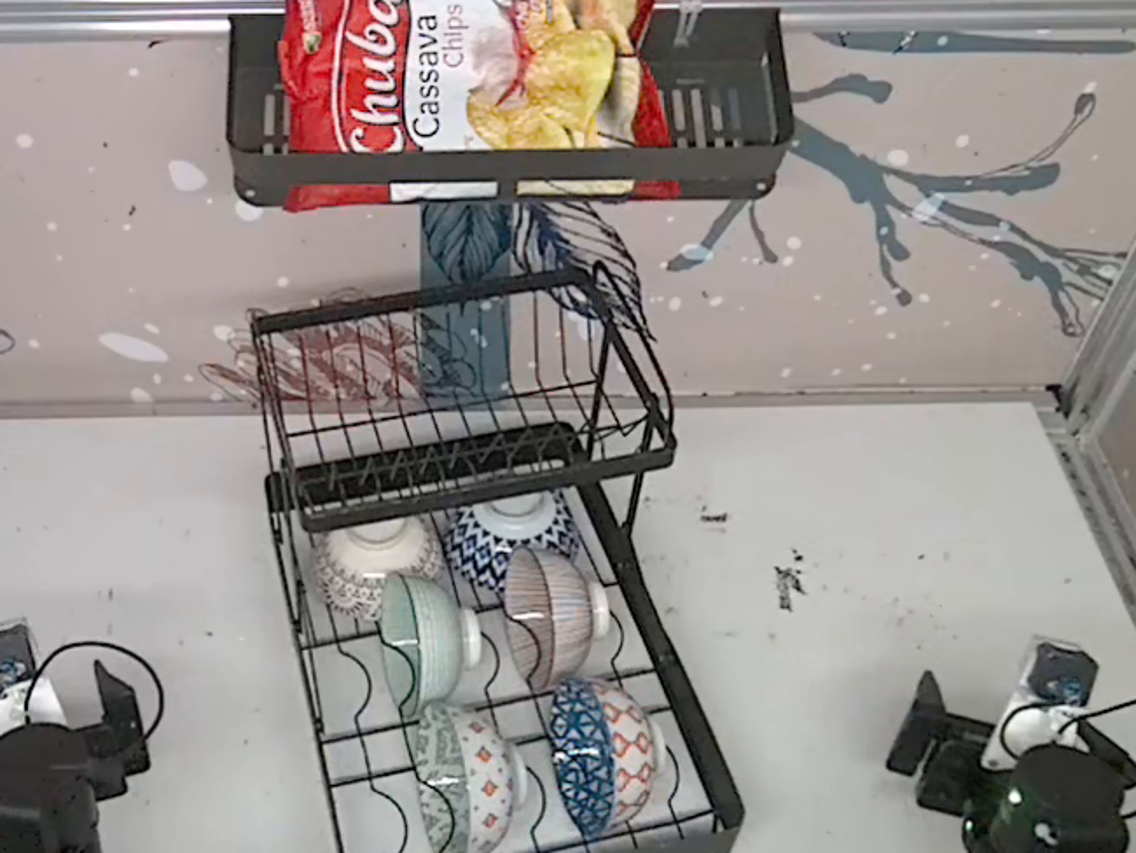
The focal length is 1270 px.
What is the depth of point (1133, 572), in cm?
115.2
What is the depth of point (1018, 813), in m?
0.726
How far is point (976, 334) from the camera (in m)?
1.224
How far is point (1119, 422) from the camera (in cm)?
124.9
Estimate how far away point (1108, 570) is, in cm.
111.5
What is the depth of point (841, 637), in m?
1.072
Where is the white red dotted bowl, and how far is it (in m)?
(369, 558), 1.033 m
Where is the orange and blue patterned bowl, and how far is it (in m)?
(486, 535), 1.048 m
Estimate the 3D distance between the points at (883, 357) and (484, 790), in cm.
65.5
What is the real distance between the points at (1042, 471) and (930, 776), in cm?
48.2
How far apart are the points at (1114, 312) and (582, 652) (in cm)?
64.0
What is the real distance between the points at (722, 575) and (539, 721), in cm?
23.7
